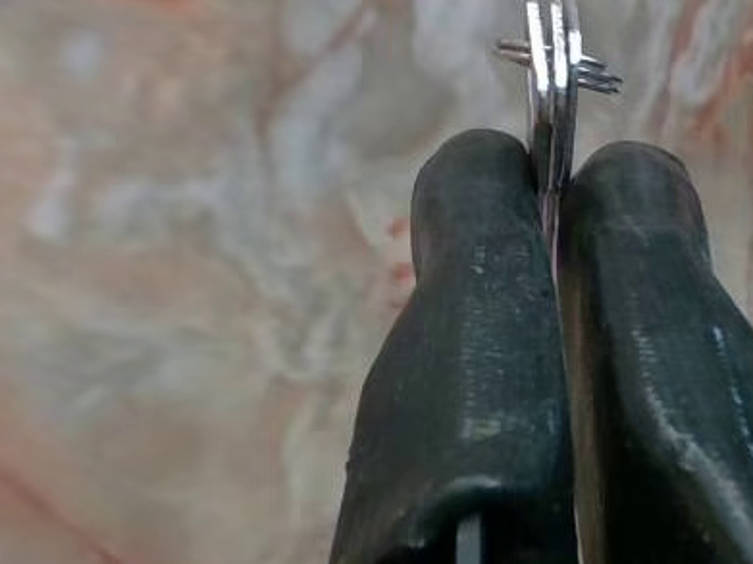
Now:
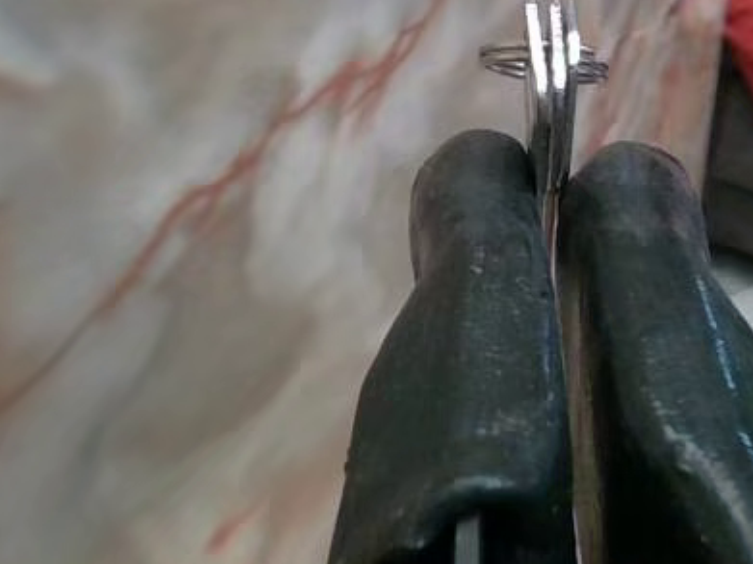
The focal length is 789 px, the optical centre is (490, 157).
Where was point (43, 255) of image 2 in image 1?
[302, 5]
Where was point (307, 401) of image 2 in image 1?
hidden
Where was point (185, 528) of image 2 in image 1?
[377, 214]
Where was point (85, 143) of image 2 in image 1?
out of view
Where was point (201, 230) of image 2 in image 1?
[384, 11]
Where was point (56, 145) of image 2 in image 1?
out of view
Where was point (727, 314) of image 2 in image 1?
on the gripper
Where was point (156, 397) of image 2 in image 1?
[360, 115]
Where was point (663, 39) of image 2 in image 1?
out of view
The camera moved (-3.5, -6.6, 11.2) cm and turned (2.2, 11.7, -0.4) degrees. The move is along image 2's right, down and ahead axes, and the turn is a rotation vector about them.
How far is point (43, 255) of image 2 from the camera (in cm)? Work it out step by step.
Same point in image 1: (302, 5)
Lens distortion: small
Without the rotation = (302, 5) rotated by (-2.2, -11.7, 0.4) degrees = (123, 24)
Shift in y = 24 - 255 = -231 px
Pixels from centre = 24 - 157 = -133 px
Depth = (focal length * move down - pixels from centre * move ahead) / shift = (789 * (-6.6) - (-133) * 11.2) / (-231) = (-5207.4 - (-1489.6)) / (-231) = -3717.8 / (-231) = 16.1 cm
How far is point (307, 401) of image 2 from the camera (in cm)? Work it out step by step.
Same point in image 1: hidden, so can't triangulate
Estimated depth: about 25.7 cm
